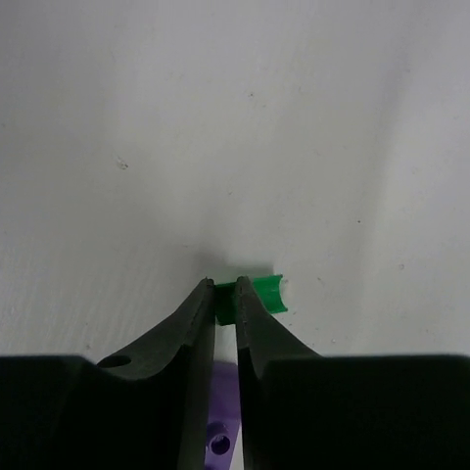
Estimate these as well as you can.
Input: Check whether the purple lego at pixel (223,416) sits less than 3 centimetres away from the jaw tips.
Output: No
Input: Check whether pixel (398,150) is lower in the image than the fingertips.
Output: No
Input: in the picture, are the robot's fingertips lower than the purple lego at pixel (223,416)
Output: No
